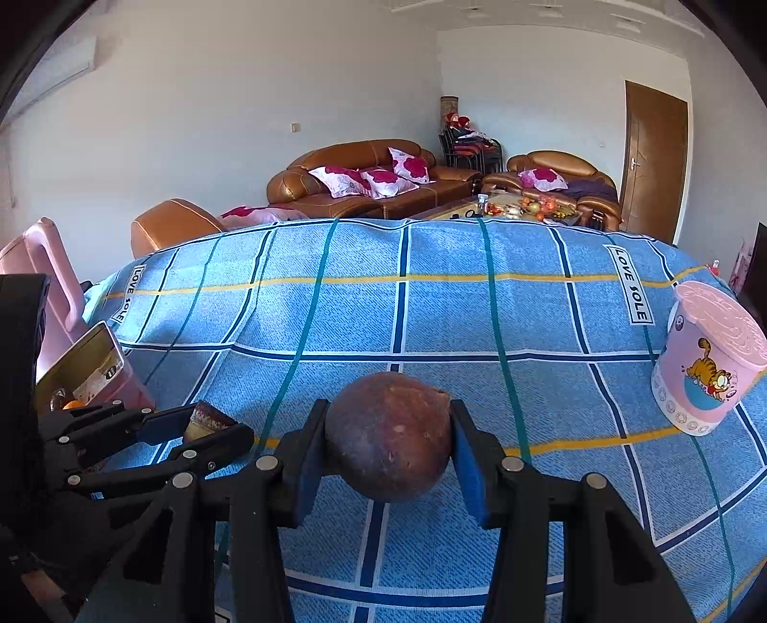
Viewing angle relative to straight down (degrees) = 55
